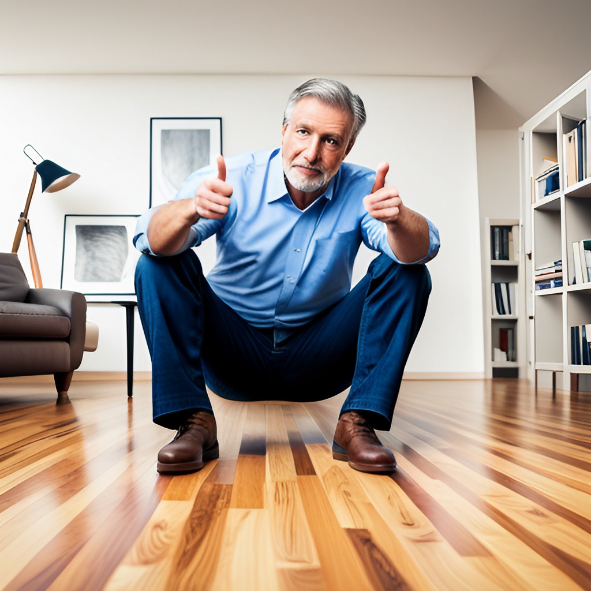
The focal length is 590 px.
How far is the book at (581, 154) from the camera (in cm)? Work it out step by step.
Edges: (581, 121), (581, 181)
True size ≈ 39.1 cm
Apparent size = 181 - 121 = 60 px
Distance from the camera = focal length * true size / apparent size = 590 * 39.1 / 60 = 384.5 cm
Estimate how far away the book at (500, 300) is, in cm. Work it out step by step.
Edges: (495, 282), (501, 315)
True size ≈ 34.3 cm
Apparent size = sqrt((501 - 495)^2 + (315 - 282)^2) = 34 px
Distance from the camera = focal length * true size / apparent size = 590 * 34.3 / 34 = 595.2 cm
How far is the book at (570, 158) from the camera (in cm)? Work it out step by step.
Edges: (570, 131), (571, 185)
True size ≈ 36.0 cm
Apparent size = sqrt((571 - 570)^2 + (185 - 131)^2) = 54 px
Distance from the camera = focal length * true size / apparent size = 590 * 36.0 / 54 = 393.3 cm
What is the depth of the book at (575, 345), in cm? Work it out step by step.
Edges: (575, 326), (576, 364)
True size ≈ 24.9 cm
Apparent size = sqrt((576 - 575)^2 + (364 - 326)^2) = 38 px
Distance from the camera = focal length * true size / apparent size = 590 * 24.9 / 38 = 386.6 cm
